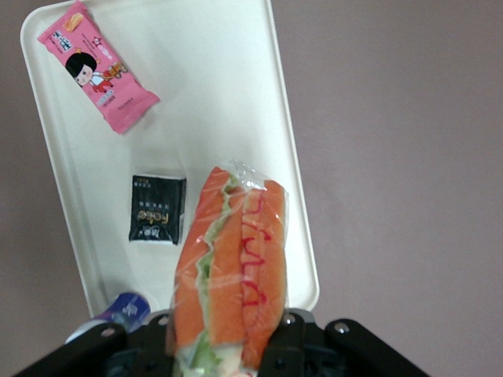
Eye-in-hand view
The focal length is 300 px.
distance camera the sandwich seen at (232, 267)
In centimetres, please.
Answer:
11.1
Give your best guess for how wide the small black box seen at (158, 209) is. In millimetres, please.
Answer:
54
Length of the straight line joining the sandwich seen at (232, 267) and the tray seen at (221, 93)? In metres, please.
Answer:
0.253
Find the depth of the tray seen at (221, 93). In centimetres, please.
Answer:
32.6
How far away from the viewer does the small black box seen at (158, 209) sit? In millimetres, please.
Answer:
314
